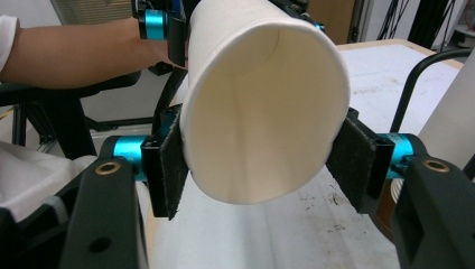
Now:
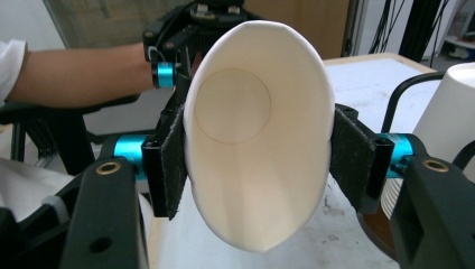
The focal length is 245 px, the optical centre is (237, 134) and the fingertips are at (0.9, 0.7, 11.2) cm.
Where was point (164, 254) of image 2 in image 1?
[161, 242]
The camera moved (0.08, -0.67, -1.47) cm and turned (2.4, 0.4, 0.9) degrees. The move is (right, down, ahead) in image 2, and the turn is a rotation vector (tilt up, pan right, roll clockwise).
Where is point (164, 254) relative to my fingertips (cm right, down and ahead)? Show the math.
Same point in image 1: (161, 242)
Lens distortion: small
Corrected for the turn = (161, 242) rotated by (-2.4, -0.4, -0.9) degrees = (159, 256)
Shift in x = 159 - 164 = -5 px, too small to triangulate
Estimated depth: about 22.4 cm
Right of the camera: about -6.8 cm
Down from the camera: about 11.2 cm
Offset = (right, down, depth) - fingertips = (-6.8, 11.2, 22.4) - (0.9, 0.7, 11.2) = (-7.7, 10.5, 11.2) cm
Between the fingers? no
